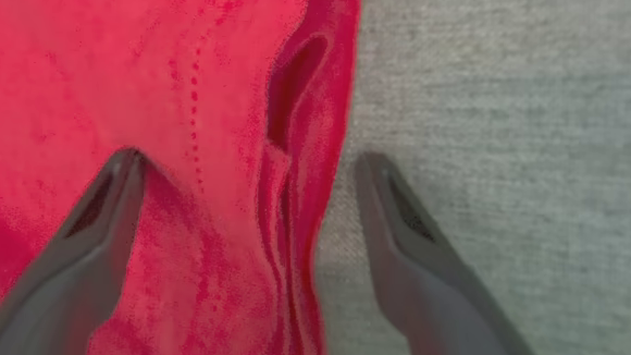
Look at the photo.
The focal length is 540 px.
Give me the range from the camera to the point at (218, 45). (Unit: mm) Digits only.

93

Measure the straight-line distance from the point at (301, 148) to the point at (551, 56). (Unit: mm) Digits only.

43

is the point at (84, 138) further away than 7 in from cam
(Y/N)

N

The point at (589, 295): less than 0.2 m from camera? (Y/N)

Y

